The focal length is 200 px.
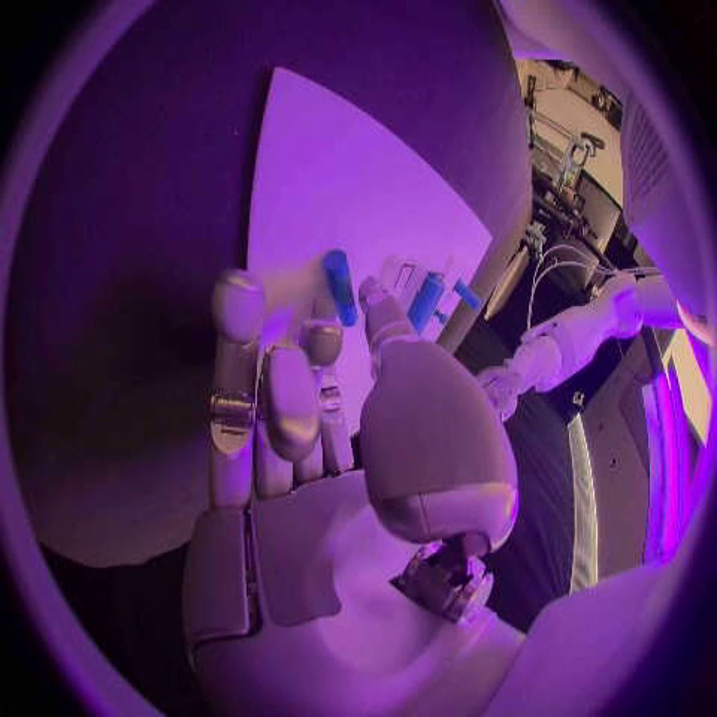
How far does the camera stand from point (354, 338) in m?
0.190

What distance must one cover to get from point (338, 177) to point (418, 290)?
0.389ft

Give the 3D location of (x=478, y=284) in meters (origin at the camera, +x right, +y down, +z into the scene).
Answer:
(0.290, -0.136, 0.401)

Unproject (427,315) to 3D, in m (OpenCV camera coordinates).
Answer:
(0.075, -0.034, 0.192)

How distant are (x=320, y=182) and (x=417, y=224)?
9.8 cm

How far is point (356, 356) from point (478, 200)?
216 mm

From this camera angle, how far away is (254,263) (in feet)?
0.295

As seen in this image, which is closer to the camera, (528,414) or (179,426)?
(179,426)

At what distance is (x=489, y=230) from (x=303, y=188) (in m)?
0.326

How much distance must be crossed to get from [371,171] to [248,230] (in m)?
0.074

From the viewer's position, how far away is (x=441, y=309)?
298mm

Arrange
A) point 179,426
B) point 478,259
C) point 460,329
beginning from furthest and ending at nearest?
point 460,329
point 478,259
point 179,426

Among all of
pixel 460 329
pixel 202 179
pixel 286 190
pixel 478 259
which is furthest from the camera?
pixel 460 329

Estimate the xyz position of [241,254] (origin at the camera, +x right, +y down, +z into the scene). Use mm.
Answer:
(-56, -41, 85)

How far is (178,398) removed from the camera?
3.90 inches

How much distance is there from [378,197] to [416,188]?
38 mm

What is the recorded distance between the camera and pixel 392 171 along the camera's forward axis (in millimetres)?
105

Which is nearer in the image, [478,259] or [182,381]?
[182,381]

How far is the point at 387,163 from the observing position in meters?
0.100

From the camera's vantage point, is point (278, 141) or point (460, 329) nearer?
point (278, 141)

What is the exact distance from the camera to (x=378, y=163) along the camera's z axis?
97 mm

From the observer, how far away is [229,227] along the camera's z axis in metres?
0.074

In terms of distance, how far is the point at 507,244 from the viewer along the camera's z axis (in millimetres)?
396
